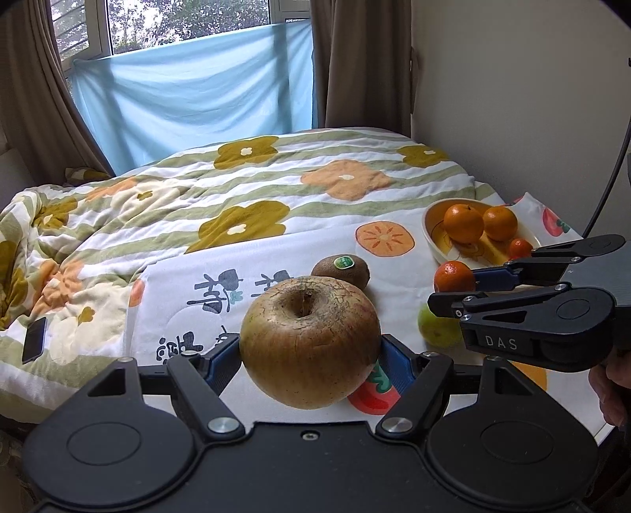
The wrinkled brown apple located at x=310, y=344 is roughly 6.3 cm across.
Between the bowl located at x=483, y=253 and the wrinkled brown apple located at x=310, y=344, the object deeper in the scene is the bowl.
As the crow flies, the green fruit located at x=441, y=332 to the bowl located at x=483, y=253 is 18.6 cm.
